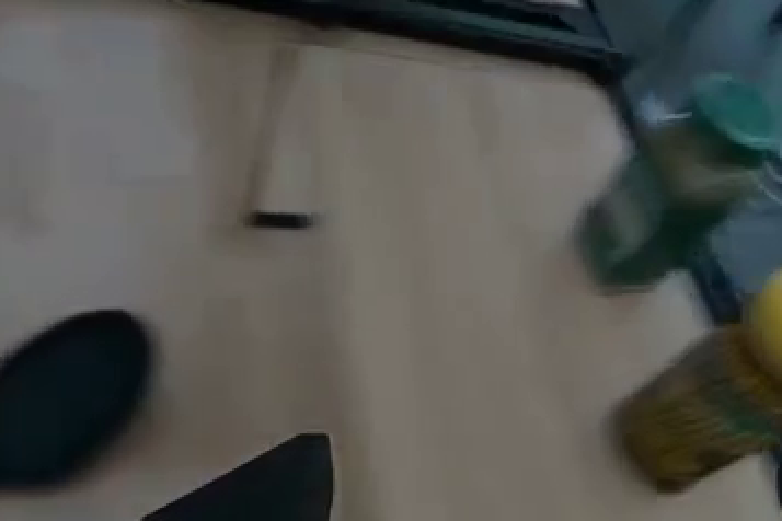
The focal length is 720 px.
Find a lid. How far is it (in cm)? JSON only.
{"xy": [732, 110], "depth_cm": 29.5}
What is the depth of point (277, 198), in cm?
50.6
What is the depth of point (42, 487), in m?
0.355
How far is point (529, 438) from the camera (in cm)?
30.4
